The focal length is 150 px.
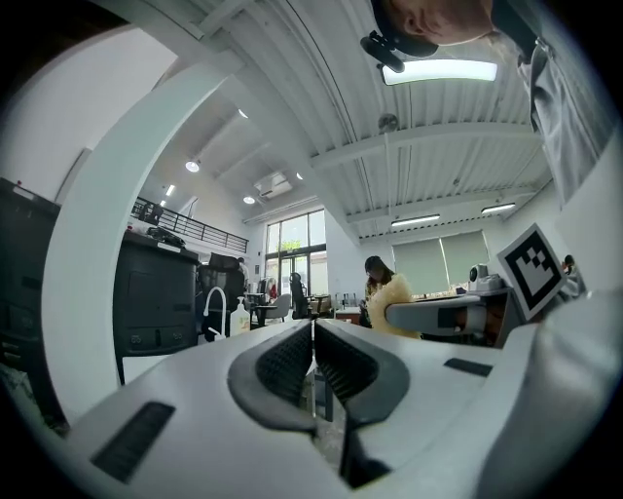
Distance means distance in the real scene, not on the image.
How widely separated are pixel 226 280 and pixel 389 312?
5.146 ft

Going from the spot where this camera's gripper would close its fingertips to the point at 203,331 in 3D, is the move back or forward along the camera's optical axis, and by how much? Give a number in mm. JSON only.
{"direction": "forward", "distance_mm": 827}

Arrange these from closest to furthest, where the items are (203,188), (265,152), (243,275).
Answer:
(243,275)
(265,152)
(203,188)

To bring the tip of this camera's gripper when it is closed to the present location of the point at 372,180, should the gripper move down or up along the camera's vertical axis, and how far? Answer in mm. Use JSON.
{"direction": "up", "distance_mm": 1254}

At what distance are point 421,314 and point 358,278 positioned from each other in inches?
200.44

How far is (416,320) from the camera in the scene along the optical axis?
0.381ft

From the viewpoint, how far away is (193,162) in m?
3.930

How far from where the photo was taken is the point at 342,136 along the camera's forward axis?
160.4 centimetres

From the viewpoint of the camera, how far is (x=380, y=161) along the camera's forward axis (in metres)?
1.935

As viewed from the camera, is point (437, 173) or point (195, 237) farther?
point (195, 237)

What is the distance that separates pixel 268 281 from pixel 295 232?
8.478 feet

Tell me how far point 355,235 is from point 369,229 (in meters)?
0.471

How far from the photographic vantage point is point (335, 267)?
5322 mm

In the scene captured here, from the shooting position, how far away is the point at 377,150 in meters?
1.567

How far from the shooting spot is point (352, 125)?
1.424m

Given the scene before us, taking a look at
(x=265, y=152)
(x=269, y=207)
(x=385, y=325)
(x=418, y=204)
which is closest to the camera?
(x=385, y=325)

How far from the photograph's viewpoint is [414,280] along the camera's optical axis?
4.249 metres

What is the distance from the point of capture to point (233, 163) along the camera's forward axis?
4.841m

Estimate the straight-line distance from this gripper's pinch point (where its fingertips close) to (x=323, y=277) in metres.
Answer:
5.683

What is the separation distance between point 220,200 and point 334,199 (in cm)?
583.6

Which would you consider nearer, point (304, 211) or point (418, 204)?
point (418, 204)

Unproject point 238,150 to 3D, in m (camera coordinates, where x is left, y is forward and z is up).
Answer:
(2.564, 4.340, 3.463)

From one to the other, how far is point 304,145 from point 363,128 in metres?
0.782

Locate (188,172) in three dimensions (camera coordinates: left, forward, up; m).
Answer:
(4.761, 4.331, 2.914)

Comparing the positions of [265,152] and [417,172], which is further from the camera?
[265,152]

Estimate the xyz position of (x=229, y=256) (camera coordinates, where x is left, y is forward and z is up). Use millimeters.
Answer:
(894, 1479, -95)

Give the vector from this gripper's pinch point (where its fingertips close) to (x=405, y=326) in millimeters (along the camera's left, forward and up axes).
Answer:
(-87, 14, -27)
